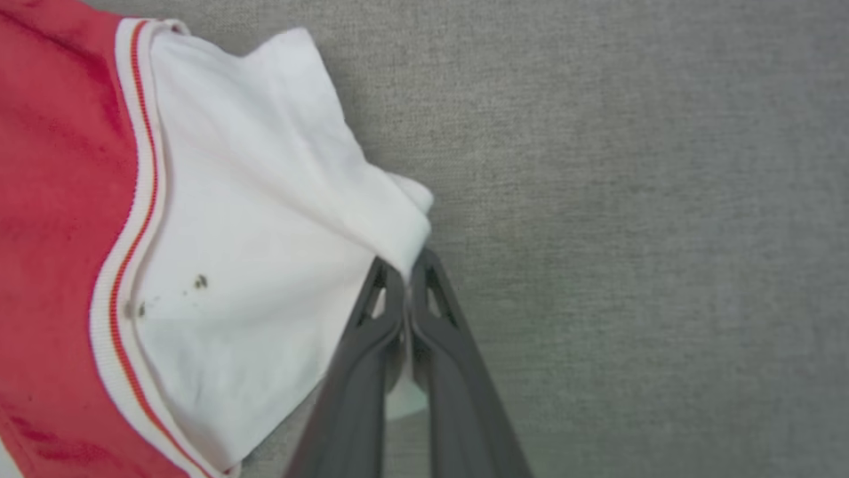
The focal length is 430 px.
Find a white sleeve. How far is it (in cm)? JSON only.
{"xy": [284, 210], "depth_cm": 12.5}
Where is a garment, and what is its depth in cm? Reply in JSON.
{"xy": [7, 121], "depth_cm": 16.2}
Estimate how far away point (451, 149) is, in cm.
14.8
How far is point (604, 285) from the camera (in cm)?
13.9
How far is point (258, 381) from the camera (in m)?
0.14
